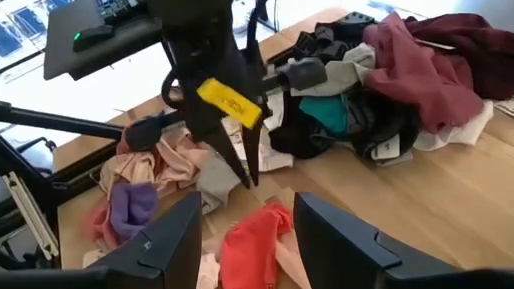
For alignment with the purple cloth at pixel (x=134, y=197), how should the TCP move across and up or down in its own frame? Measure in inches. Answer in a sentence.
The alignment correction needed for the purple cloth at pixel (x=134, y=197) in the gripper frame is 5.8 in to the left and 7.3 in down.
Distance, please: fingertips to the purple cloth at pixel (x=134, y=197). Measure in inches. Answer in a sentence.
The purple cloth at pixel (x=134, y=197) is 16.1 in away.
